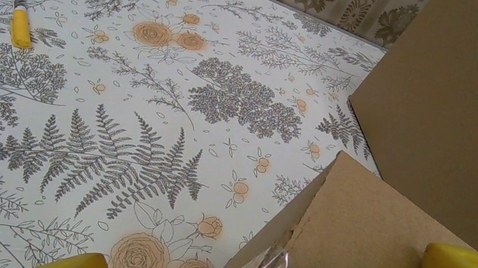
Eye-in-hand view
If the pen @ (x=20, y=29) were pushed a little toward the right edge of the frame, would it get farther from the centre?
no
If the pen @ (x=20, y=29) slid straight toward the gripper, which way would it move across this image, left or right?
right
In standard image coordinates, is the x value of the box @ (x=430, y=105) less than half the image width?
no
